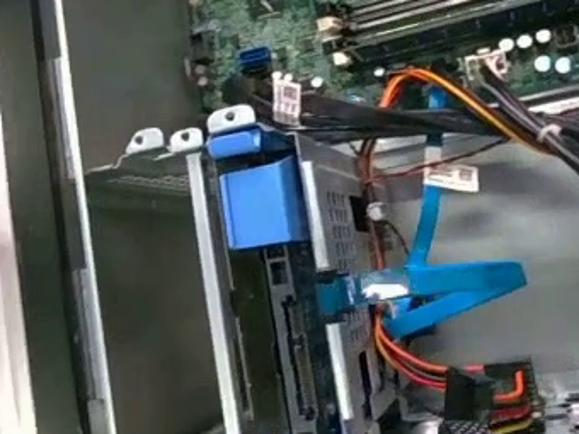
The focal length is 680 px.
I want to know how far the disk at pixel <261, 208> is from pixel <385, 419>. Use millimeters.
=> Around 110 millimeters, point to point.
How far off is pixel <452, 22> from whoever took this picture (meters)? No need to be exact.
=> 0.32 meters from the camera.
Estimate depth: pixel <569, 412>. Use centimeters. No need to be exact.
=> 30 centimeters or so.
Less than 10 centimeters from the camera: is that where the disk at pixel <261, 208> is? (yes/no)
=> no
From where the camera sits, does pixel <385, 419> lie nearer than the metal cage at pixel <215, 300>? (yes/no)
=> no
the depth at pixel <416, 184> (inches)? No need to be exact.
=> Looks like 14 inches.
